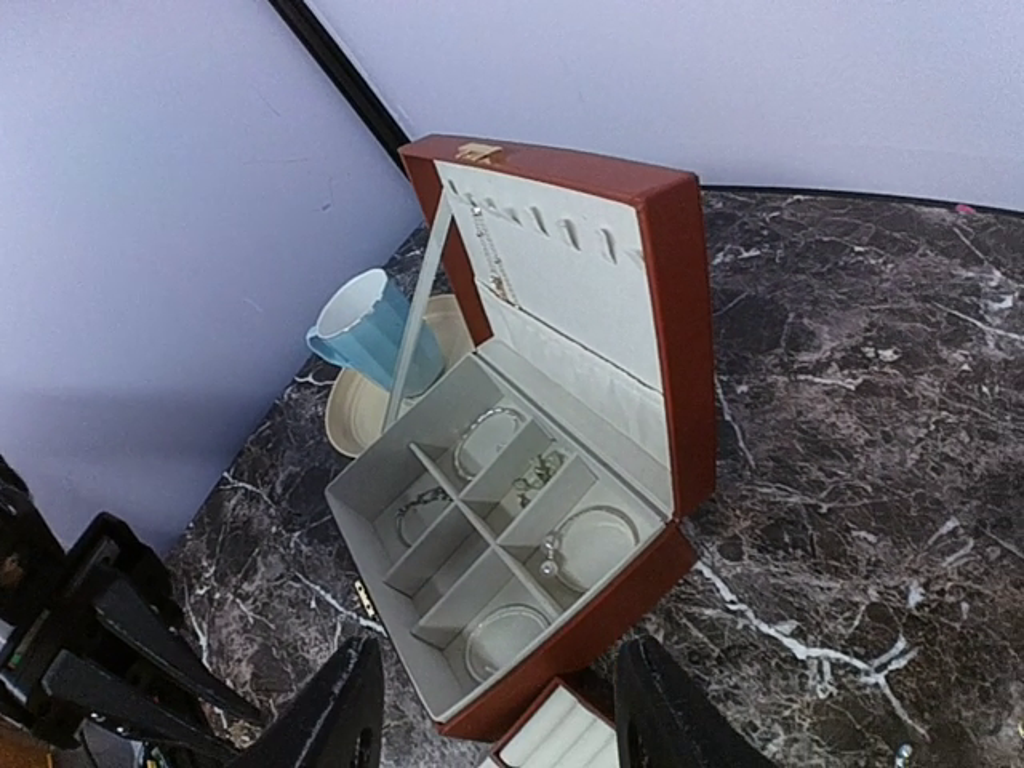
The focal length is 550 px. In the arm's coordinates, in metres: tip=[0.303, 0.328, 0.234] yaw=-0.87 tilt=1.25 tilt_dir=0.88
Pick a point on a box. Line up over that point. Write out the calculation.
Box: pixel (610, 424)
Going straight down, the gripper lands at: (701, 739)
Offset right in the image ~ -0.012 m
Offset up in the image ~ 0.178 m
Image right, in the arm's axes = (cos(yaw), sin(yaw)) = (cos(-0.87), sin(-0.87)) = (0.645, -0.764)
Image up, in the arm's axes = (-sin(yaw), cos(yaw)) = (0.764, 0.645)
Move = offset right * image right + offset up * image up = -0.012 * (0.645, -0.764) + 0.178 * (0.764, 0.645) = (0.128, 0.124) m
Goal = tip + move = (0.303, 0.328) + (0.128, 0.124) = (0.431, 0.452) m
Length of the move = sqrt(0.128**2 + 0.124**2) = 0.178 m
Lined up already (within 0.02 m)? 0.178 >= 0.02, so no
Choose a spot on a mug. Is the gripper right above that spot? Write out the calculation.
Mug: pixel (357, 332)
Going straight down, the gripper lands at: (701, 739)
Offset right in the image ~ -0.195 m
Offset up in the image ~ 0.313 m
Image right, in the arm's axes = (cos(yaw), sin(yaw)) = (cos(-0.87), sin(-0.87)) = (0.645, -0.764)
Image up, in the arm's axes = (-sin(yaw), cos(yaw)) = (0.764, 0.645)
Move = offset right * image right + offset up * image up = -0.195 * (0.645, -0.764) + 0.313 * (0.764, 0.645) = (0.113, 0.351) m
Goal = tip + move = (0.303, 0.328) + (0.113, 0.351) = (0.416, 0.679) m
Length of the move = sqrt(0.113**2 + 0.351**2) = 0.369 m
Lined up (within 0.02 m)? 0.369 >= 0.02, so no
